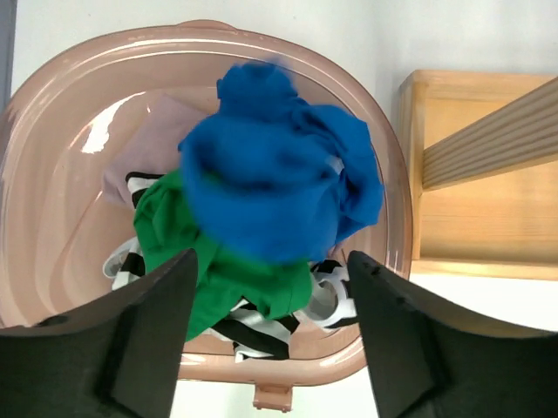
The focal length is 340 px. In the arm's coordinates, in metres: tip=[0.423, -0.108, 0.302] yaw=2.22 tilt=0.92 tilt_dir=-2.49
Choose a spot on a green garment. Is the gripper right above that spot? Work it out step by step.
Green garment: at (166, 235)
Where the gripper would land: (277, 244)
Gap right in the image ≈ -0.101 m
Gap up in the image ≈ 0.006 m
Image right, in the arm's axes = (cos(yaw), sin(yaw)) = (cos(2.22), sin(2.22)) = (-0.605, 0.797)
Image up, in the arm's axes = (-sin(yaw), cos(yaw)) = (-0.797, -0.605)
Move = gap right × image right + gap up × image up = -0.101 × (-0.605, 0.797) + 0.006 × (-0.797, -0.605) = (0.056, -0.084) m
New position = tip + move = (0.423, -0.108) + (0.056, -0.084) = (0.479, -0.192) m
Length of the move = √(0.056² + (-0.084)²) = 0.101 m
Lined up (within 0.02 m)? 0.101 ≥ 0.02, so no
